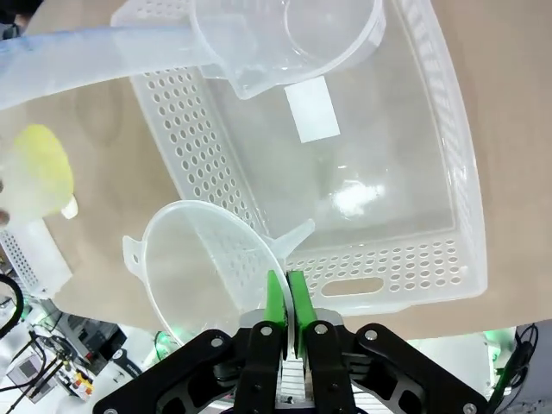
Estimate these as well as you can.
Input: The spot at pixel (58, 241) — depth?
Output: 21.5 in.
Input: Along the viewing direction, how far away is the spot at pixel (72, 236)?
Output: 19.8 in.
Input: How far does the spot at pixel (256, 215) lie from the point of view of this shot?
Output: 12.4 in.
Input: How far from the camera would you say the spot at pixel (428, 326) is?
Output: 12.0 in.
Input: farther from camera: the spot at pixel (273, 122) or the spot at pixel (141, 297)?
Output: The spot at pixel (141, 297).
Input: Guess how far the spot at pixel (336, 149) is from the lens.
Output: 10.3 in.
